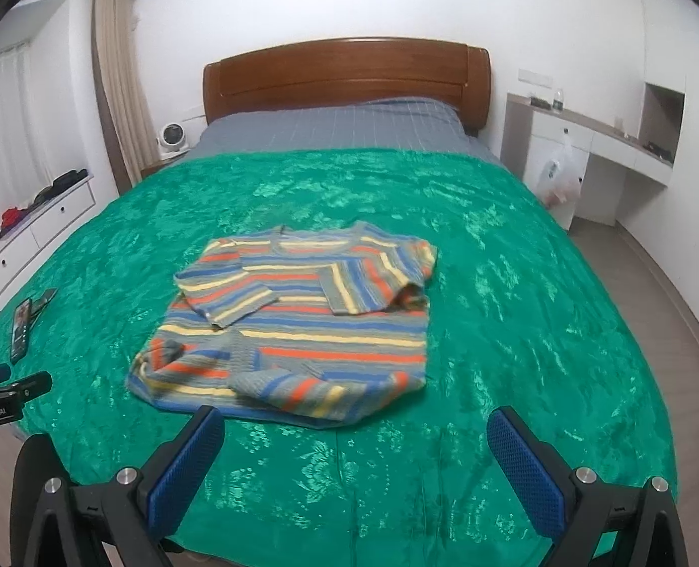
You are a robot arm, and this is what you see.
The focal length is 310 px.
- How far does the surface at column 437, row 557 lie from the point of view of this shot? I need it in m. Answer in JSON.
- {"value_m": 0.176}
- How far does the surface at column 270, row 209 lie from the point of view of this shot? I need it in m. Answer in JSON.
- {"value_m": 0.682}
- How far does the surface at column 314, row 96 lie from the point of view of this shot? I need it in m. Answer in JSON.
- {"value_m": 1.563}
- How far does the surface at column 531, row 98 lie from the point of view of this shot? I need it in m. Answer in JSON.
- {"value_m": 1.405}
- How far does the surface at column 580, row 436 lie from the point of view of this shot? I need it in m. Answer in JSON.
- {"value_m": 0.237}
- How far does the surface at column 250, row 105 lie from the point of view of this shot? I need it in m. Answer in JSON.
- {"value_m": 1.640}
